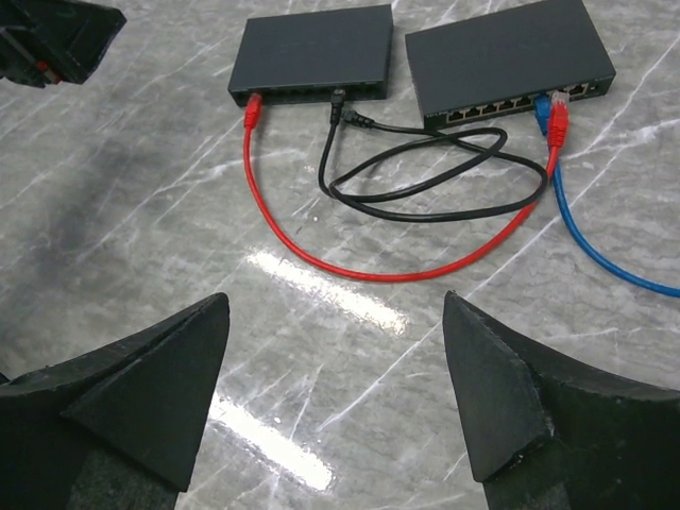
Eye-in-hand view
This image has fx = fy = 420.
Measured only along the gripper's pointing direction, how far away from the fingertips is the red plug seen at <558, 124> in m? Reply in plain English.
Estimated 0.209 metres.
By how much, and which way, is the red plug seen at <558, 124> off to the side of the gripper in m? Reply in plain English.
Best guess: 0.171 metres to the right.
